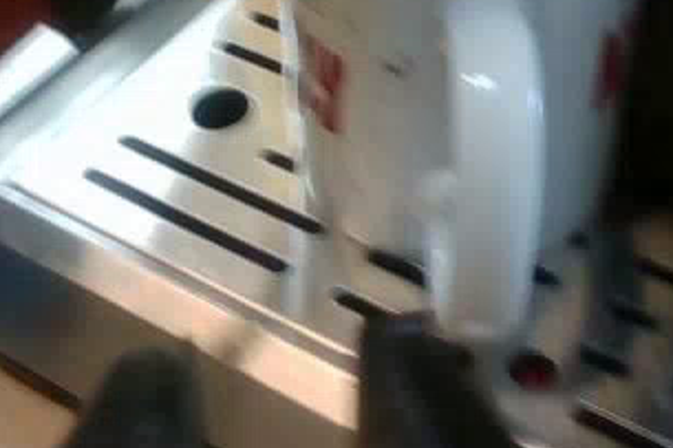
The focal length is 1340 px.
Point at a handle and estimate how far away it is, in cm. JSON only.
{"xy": [484, 206], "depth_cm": 24.8}
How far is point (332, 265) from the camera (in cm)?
33.0
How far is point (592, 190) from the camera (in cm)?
33.1
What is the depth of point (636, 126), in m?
0.36
